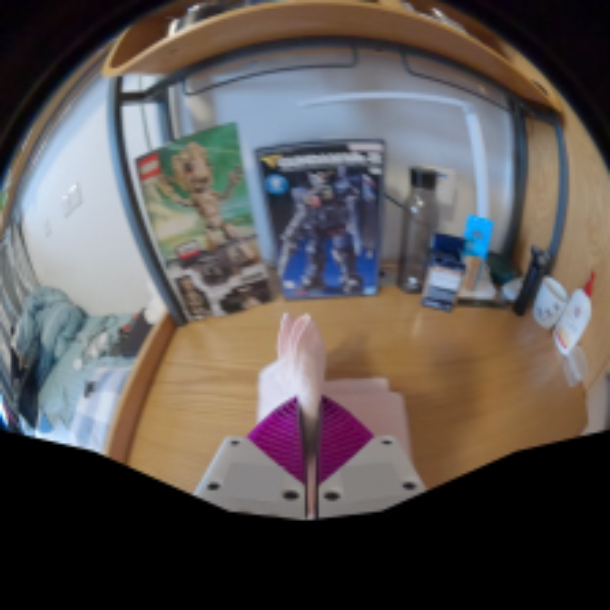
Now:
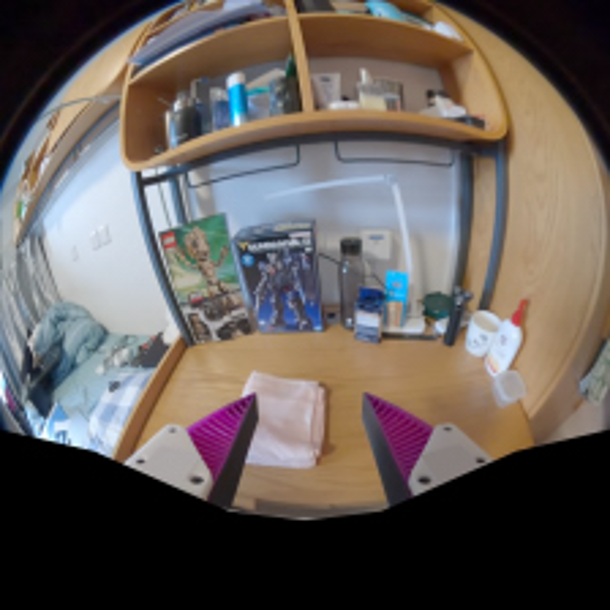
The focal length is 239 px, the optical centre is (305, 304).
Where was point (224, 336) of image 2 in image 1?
[231, 308]
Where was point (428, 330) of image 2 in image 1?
[498, 296]
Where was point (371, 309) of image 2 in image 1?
[452, 263]
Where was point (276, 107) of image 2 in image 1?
out of view
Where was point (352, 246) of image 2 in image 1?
[426, 176]
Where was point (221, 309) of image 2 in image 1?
[227, 266]
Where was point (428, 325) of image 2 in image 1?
[497, 289]
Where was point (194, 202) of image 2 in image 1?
[188, 129]
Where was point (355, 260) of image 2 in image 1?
[428, 195]
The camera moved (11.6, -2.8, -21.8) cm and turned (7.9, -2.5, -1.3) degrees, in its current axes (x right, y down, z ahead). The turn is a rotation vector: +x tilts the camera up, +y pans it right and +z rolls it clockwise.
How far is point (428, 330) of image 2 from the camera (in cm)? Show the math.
Match in image 1: (498, 296)
Lens distortion: too large to triangulate
Depth ≈ 61.8 cm
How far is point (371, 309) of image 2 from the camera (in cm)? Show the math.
Match in image 1: (452, 263)
Lens distortion: too large to triangulate
Depth ≈ 57.9 cm
